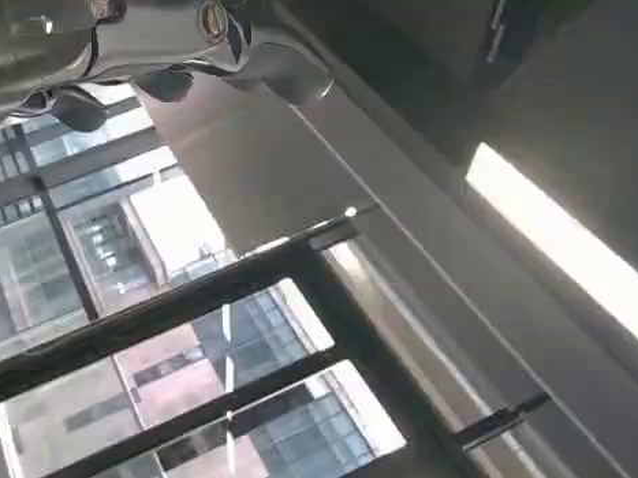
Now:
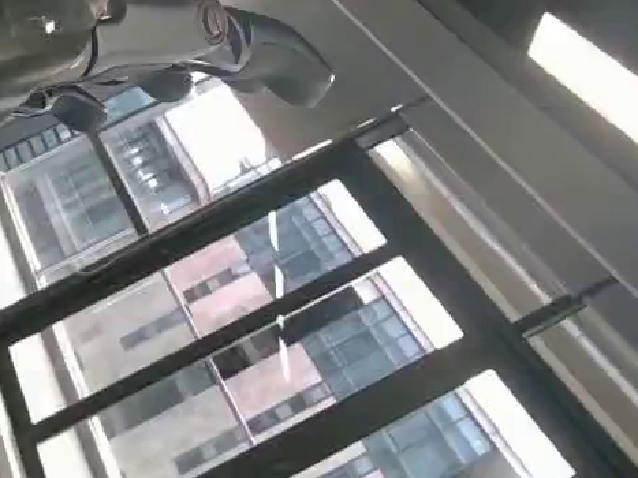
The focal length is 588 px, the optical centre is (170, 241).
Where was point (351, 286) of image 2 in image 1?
[301, 383]
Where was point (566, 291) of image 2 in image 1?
[504, 405]
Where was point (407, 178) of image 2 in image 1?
[358, 281]
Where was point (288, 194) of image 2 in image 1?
[244, 288]
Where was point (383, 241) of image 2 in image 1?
[331, 343]
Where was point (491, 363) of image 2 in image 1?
[433, 475]
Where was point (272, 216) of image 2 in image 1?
[226, 308]
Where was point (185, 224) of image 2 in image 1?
[137, 310]
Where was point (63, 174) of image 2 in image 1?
[22, 246]
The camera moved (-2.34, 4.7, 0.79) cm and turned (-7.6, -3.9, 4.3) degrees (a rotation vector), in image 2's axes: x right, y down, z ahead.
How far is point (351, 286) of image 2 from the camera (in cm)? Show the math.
In image 1: (301, 383)
Lens distortion: small
With the camera's turn undone = (301, 383) rotated by (7.6, 3.9, -4.3) degrees = (348, 293)
Shift in y = 293 − 286 = 7 px, too small to triangulate
Depth by eye ≈ 269.8 cm
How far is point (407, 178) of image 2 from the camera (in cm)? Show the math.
In image 1: (358, 281)
Lens distortion: small
With the camera's turn undone = (358, 281) rotated by (7.6, 3.9, -4.3) degrees = (403, 187)
Shift in y = 187 − 178 = 9 px, too small to triangulate
Depth by eye ≈ 286.0 cm
